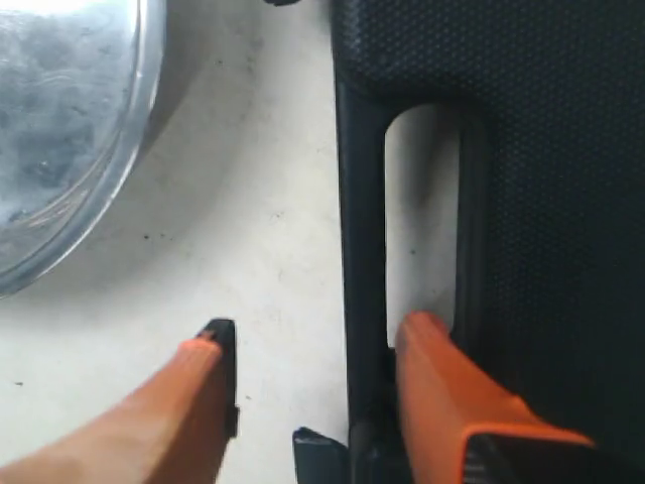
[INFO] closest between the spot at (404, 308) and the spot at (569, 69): the spot at (569, 69)
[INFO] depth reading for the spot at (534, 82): 12.2cm
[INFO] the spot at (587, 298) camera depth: 13.6cm
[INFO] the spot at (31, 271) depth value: 16.4cm
